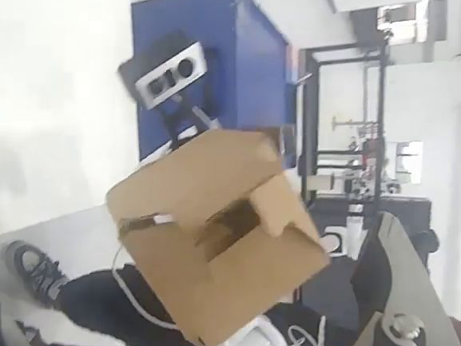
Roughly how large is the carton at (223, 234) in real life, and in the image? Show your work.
Actual size ≈ 10.0 cm
Edge pixels: (170, 153), (271, 306)
Size in pixels = √((271 − 170)² + (306 − 153)²) = 183 px
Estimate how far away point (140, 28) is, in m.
0.851
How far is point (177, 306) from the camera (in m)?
0.177
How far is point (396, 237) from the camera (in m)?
0.113
